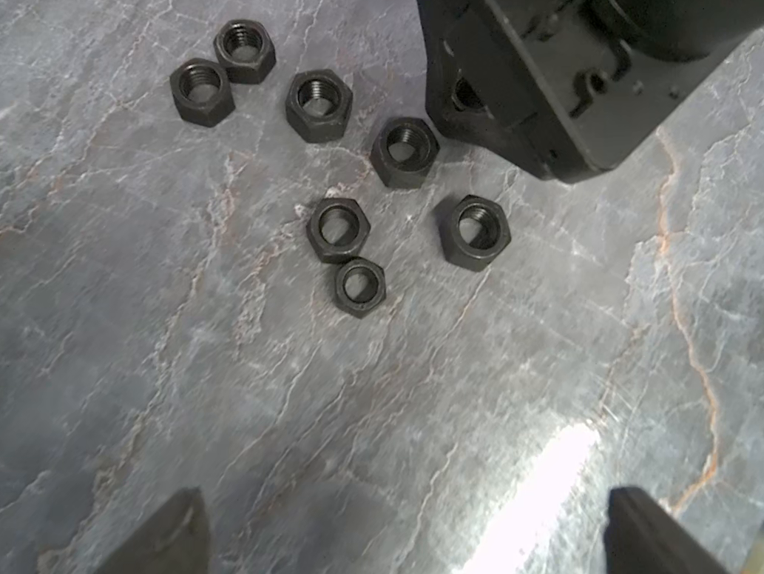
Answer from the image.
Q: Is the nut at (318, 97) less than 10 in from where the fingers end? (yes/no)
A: Yes.
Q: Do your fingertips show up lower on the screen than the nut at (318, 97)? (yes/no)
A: Yes.
